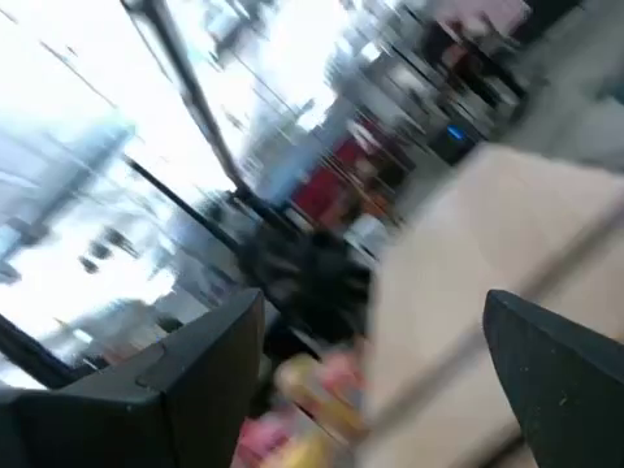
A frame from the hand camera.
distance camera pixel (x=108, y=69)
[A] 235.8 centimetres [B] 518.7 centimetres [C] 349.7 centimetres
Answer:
C
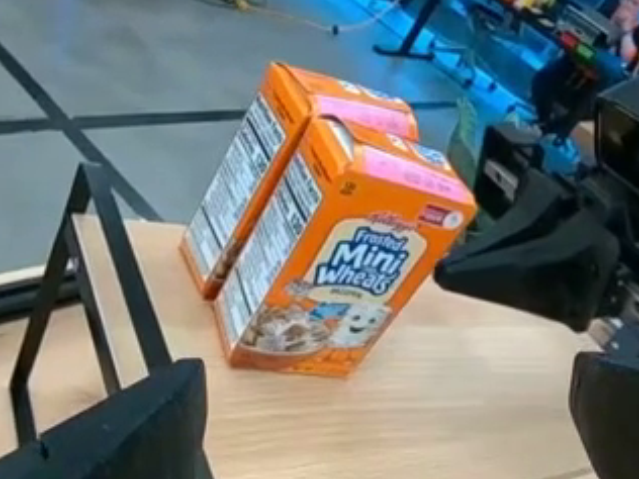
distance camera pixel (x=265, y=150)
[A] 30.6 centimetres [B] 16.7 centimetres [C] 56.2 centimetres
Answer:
A
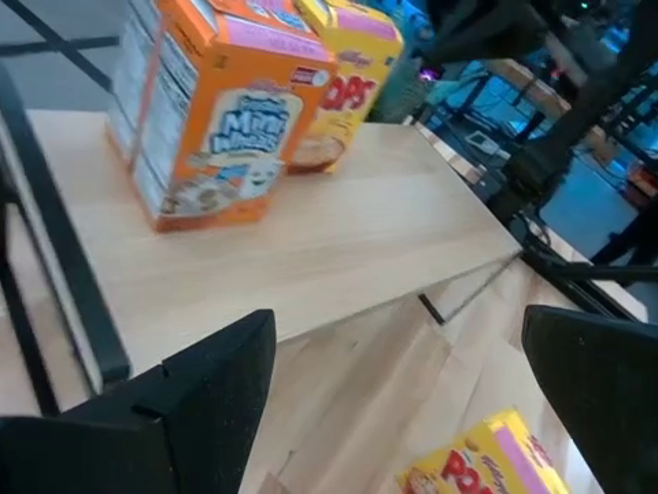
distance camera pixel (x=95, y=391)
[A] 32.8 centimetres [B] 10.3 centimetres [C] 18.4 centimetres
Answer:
C
